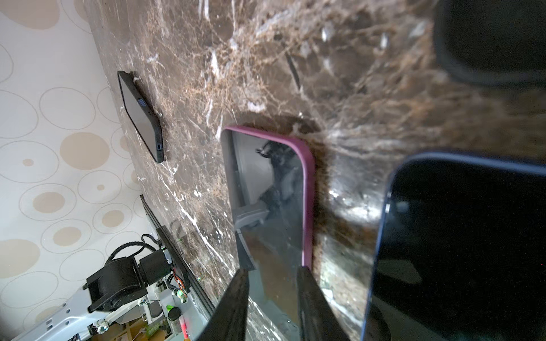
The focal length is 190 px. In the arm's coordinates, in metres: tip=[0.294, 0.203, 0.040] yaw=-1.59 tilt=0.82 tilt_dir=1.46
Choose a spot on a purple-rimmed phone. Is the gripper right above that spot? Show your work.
Purple-rimmed phone: pixel (275, 192)
Spot straight below the gripper: (295, 256)
Offset right in the picture ≈ -0.016 m
Offset up in the picture ≈ 0.032 m
Picture right, in the arm's axes = (cos(yaw), sin(yaw)) = (cos(-1.59), sin(-1.59)) = (-0.019, -1.000)
Picture up, in the arm's axes = (-sin(yaw), cos(yaw)) = (1.000, -0.019)
Move = offset right × picture right + offset up × picture up = -0.016 × (-0.019, -1.000) + 0.032 × (1.000, -0.019) = (0.032, 0.015) m
New position = tip + move = (0.294, 0.203) + (0.032, 0.015) = (0.326, 0.218) m
Distance to move = √(0.032² + 0.015²) = 0.035 m
Lined up (within 0.02 m)? 0.035 ≥ 0.02, so no
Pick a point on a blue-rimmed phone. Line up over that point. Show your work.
Blue-rimmed phone: pixel (461, 242)
Spot straight below the gripper: (295, 256)
Offset right in the picture ≈ 0.055 m
Offset up in the picture ≈ 0.047 m
Picture right, in the arm's axes = (cos(yaw), sin(yaw)) = (cos(-1.59), sin(-1.59)) = (-0.019, -1.000)
Picture up, in the arm's axes = (-sin(yaw), cos(yaw)) = (1.000, -0.019)
Move = offset right × picture right + offset up × picture up = 0.055 × (-0.019, -1.000) + 0.047 × (1.000, -0.019) = (0.046, -0.056) m
New position = tip + move = (0.294, 0.203) + (0.046, -0.056) = (0.340, 0.147) m
Distance to move = √(0.046² + (-0.056)²) = 0.072 m
Already lined up (within 0.02 m)? 0.072 ≥ 0.02, so no
